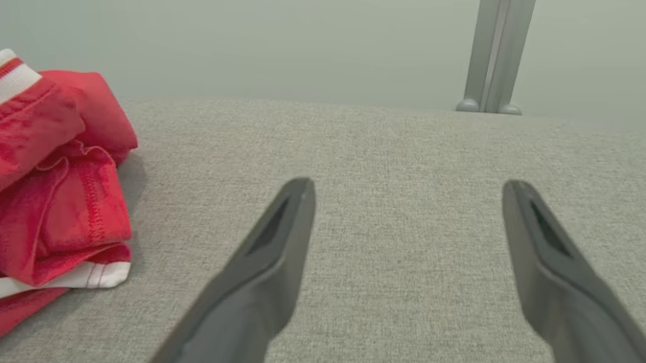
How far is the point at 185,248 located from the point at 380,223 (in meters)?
0.112

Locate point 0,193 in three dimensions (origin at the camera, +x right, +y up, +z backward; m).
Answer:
(-0.137, -0.005, -0.221)

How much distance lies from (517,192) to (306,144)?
28.4cm

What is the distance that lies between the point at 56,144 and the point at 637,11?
0.746m

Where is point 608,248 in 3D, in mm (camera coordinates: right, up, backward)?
(172, -41, -263)

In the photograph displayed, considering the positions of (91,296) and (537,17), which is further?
(537,17)

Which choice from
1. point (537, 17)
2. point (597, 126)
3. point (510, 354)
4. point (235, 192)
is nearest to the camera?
point (510, 354)

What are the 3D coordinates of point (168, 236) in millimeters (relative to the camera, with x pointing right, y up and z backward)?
(-88, -31, -286)

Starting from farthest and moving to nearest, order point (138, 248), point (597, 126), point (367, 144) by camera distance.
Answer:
point (597, 126) → point (367, 144) → point (138, 248)

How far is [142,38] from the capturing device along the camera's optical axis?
2.442 feet

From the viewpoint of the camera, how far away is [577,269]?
0.074 meters

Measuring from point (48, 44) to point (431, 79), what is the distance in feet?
1.928

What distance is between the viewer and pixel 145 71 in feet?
2.538

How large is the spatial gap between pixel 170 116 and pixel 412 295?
0.906 feet

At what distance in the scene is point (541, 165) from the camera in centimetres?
34.3

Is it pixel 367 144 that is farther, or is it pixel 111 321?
pixel 367 144

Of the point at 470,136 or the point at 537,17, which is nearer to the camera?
the point at 470,136

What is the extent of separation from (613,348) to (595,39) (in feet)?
2.447

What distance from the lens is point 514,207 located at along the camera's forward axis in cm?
9.2

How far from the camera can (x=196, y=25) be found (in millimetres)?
725

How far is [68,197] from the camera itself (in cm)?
24.0

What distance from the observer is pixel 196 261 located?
268mm

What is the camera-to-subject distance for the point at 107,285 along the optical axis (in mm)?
253
